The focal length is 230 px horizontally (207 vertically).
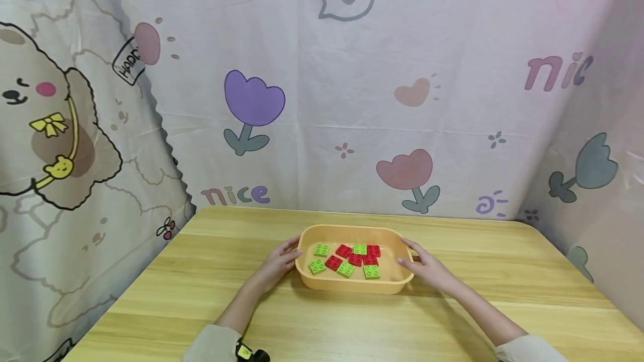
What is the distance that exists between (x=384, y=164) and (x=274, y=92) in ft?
1.125

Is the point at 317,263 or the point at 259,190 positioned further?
the point at 259,190

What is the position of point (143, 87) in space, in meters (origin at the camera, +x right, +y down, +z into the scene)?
(-0.415, -0.230, 0.522)

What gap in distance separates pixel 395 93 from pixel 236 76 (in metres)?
0.363

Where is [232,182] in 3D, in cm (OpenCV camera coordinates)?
(-28.0, 0.7, 68.0)

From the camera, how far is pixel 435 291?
0.493m

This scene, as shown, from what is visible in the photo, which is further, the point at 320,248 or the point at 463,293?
the point at 320,248

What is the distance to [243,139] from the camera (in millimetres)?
605

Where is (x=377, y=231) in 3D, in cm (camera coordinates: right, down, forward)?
(12.1, 14.2, 57.5)

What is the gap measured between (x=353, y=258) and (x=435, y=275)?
182mm

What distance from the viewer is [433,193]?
2.221 feet

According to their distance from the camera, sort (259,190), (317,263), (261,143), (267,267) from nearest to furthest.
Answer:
(267,267), (317,263), (261,143), (259,190)

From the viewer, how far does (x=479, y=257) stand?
57.0 cm

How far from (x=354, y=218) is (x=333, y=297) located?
0.822 ft

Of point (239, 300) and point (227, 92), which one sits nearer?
point (239, 300)

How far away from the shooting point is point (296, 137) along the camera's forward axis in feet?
1.977

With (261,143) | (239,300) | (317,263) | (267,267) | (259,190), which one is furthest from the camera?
(259,190)

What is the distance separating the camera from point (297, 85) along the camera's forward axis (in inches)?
20.99

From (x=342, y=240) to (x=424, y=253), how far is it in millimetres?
199

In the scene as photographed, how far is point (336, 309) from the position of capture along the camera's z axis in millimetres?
459

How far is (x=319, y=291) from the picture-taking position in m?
0.477

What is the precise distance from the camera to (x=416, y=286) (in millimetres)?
502

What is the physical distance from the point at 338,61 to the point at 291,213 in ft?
1.515
